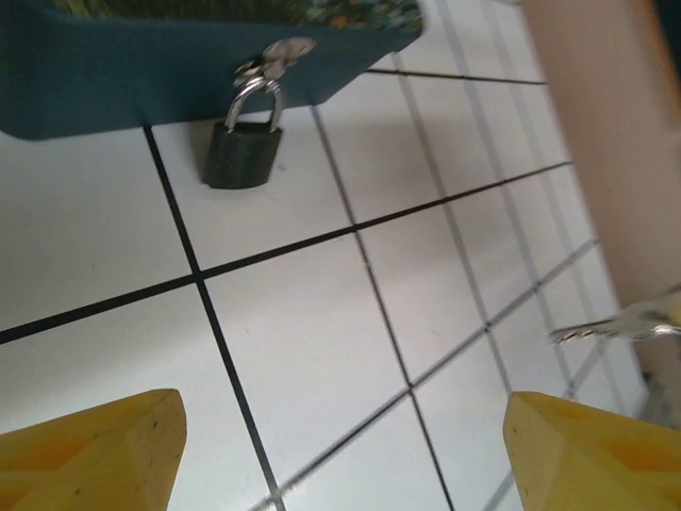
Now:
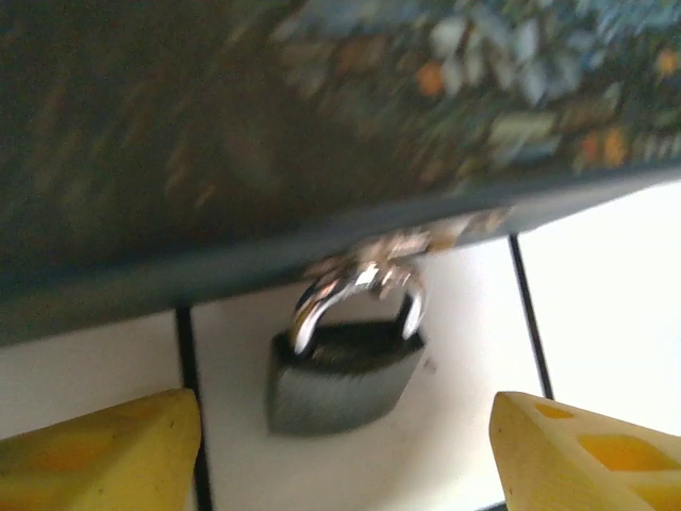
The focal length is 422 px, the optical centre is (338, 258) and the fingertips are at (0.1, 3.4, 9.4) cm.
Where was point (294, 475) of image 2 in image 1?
[223, 213]
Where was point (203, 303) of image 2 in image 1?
[158, 126]
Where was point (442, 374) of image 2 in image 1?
[288, 173]
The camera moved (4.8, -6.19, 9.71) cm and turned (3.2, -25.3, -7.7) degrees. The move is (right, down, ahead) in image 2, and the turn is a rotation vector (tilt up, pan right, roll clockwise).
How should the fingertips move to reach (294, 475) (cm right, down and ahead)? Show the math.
Match in image 1: (223, 213)
Lens distortion: small
Corrected for the turn = (223, 213) rotated by (-3.2, 25.3, 7.7) degrees = (418, 235)
Shift in y = 235 - 475 = -240 px
Pixels from centre = 235 - 258 = -23 px
Depth = (focal length · move down - pixels from centre · move ahead) / shift = (422 · (-6.19) - (-23) · 9.71) / (-240) = (-2612.18 - (-223.33)) / (-240) = -2388.85 / (-240) = 10.0 cm
Right of the camera = (x - centre x) · depth / focal length = (294 - 338) · 10.0 / 422 = -1.0 cm
Down from the camera = (y - centre y) · depth / focal length = (475 - 258) · 10.0 / 422 = 5.1 cm
Offset = (right, down, depth) - fingertips = (-1.0, 5.1, 10.0) - (0.1, 3.4, 9.4) = (-1.1, 1.7, 0.6) cm
If I closed now, would that point be between the fingertips? no
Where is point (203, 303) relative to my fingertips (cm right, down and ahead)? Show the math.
Match in image 1: (158, 126)
Lens distortion: small
Corrected for the turn = (158, 126) rotated by (-3.2, 25.3, 7.7) degrees = (371, 151)
Shift in x = 371 - 203 = 168 px
Pixels from centre = 371 - 338 = 33 px
Depth = (focal length · move right - pixels from centre · move ahead) / shift = (422 · 4.8 - 33 · 9.71) / 168 = (2025.6 - 320.43) / 168 = 1705.17 / 168 = 10.1 cm
Right of the camera = (x - centre x) · depth / focal length = (203 - 338) · 10.1 / 422 = -3.2 cm
Down from the camera = (y - centre y) · depth / focal length = (303 - 258) · 10.1 / 422 = 1.1 cm
Offset = (right, down, depth) - fingertips = (-3.2, 1.1, 10.1) - (0.1, 3.4, 9.4) = (-3.3, -2.3, 0.7) cm
If I closed now, would that point be between the fingertips? no
